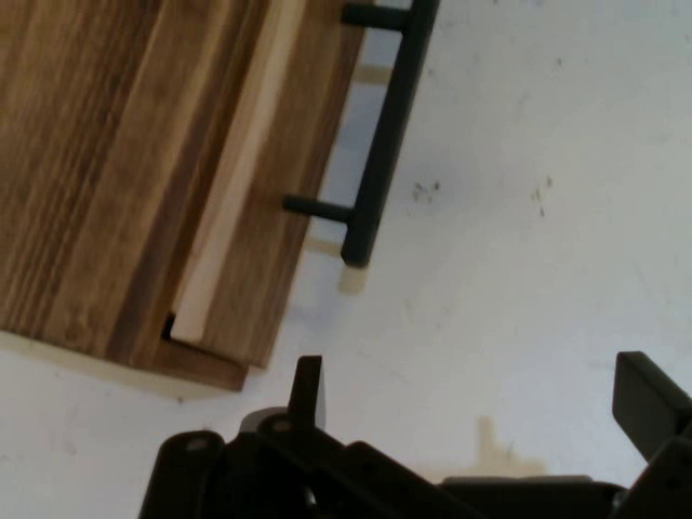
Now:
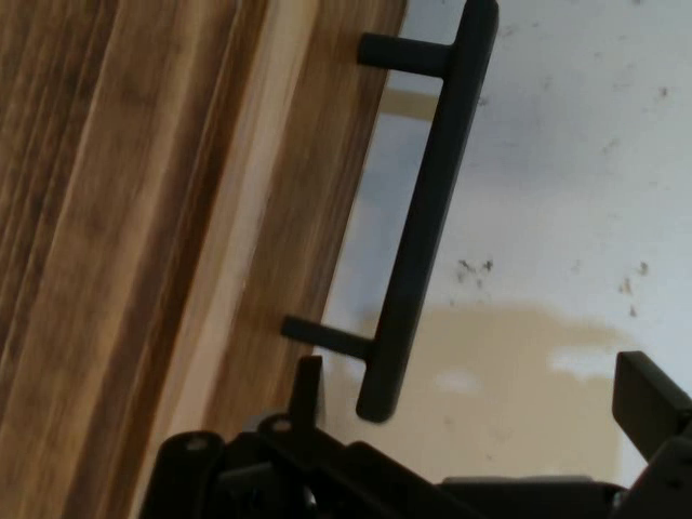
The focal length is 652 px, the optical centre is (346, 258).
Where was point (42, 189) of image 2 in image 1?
[120, 71]
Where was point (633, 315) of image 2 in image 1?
[542, 215]
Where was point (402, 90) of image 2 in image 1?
[370, 66]
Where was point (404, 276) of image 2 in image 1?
[377, 157]
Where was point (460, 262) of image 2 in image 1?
[415, 184]
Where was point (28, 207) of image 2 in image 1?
[108, 83]
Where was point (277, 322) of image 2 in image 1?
[280, 199]
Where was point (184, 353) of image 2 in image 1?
[220, 185]
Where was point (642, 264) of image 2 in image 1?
[548, 179]
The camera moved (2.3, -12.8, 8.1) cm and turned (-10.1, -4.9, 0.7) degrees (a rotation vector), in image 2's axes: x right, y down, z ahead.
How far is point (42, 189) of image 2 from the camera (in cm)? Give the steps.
Same point in image 1: (120, 71)
Lens distortion: small
Corrected for the turn = (120, 71) rotated by (10.1, 4.9, -0.7) degrees = (165, -52)
Parallax in y = -52 - 189 = -241 px
Pixels from centre = -52 - 258 = -310 px
Depth = (focal length × move down - pixels from centre × move ahead) / parallax = (652 × (-12.8) - (-310) × 8.1) / (-241) = (-8345.6 - (-2511)) / (-241) = -5834.6 / (-241) = 24.2 cm
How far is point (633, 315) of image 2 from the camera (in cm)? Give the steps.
Same point in image 1: (542, 215)
Lens distortion: small
Corrected for the turn = (542, 215) rotated by (10.1, 4.9, -0.7) degrees = (610, 91)
Parallax in y = 91 - 315 = -224 px
Pixels from centre = 91 - 258 = -167 px
Depth = (focal length × move down - pixels from centre × move ahead) / parallax = (652 × (-12.8) - (-167) × 8.1) / (-224) = (-8345.6 - (-1352.7)) / (-224) = -6992.9 / (-224) = 31.2 cm
